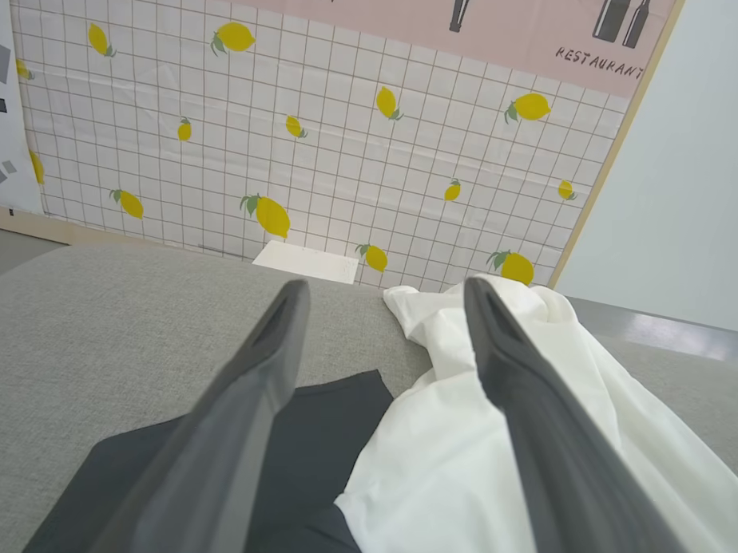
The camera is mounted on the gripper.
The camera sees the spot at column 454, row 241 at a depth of 873 millimetres.
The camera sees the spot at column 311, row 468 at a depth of 223 millimetres.
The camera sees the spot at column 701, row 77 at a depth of 806 millimetres.
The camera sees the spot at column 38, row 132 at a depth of 826 millimetres.
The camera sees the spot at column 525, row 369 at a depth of 79 millimetres.
